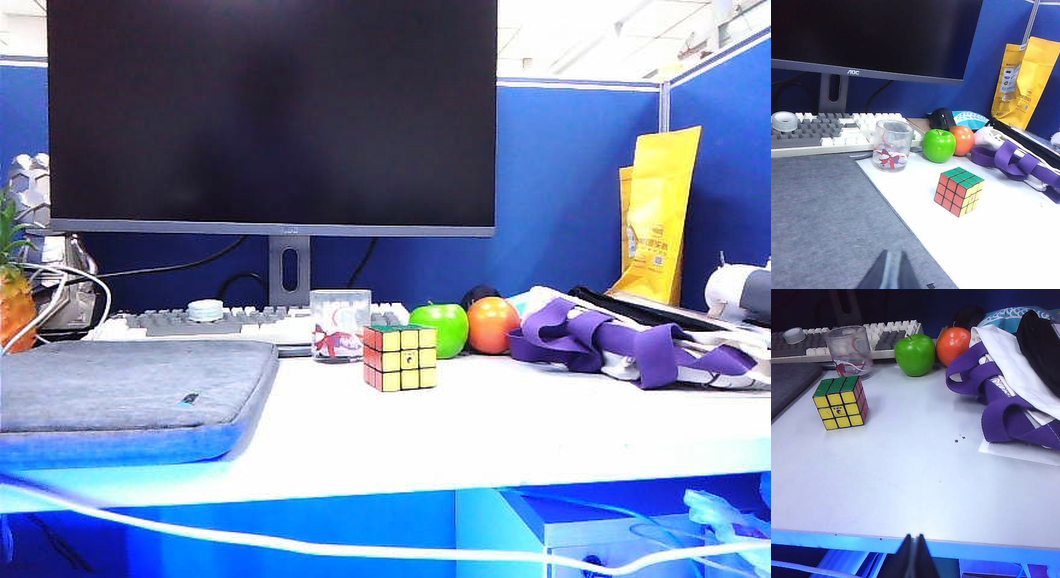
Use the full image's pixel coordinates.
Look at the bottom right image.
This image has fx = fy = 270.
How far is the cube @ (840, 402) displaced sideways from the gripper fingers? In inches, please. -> 5.4 to the left
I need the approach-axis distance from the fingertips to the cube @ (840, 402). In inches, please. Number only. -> 11.2
